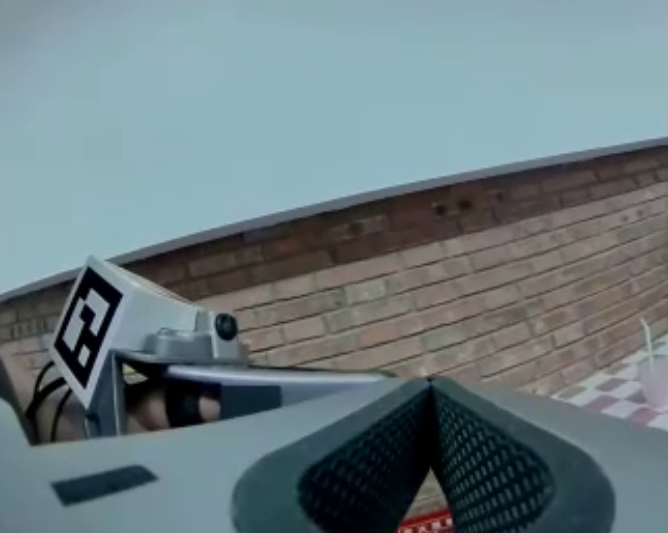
[INFO] est. distance point x=341, y=204 to point x=403, y=108 (centimetres): 30
[INFO] point x=299, y=81 distance to camera (centimetres): 77
[INFO] sensor-to-point x=341, y=204 distance (centimetres): 79
[INFO] camera-to-point x=185, y=349 distance (centimetres): 18
[INFO] point x=362, y=40 distance from lens (centimetres): 76
[INFO] point x=403, y=108 distance to camera (centimetres): 74
[INFO] distance between point x=314, y=183 and point x=627, y=71 (centimetres): 116
[INFO] point x=314, y=183 camera range (centimetres): 76
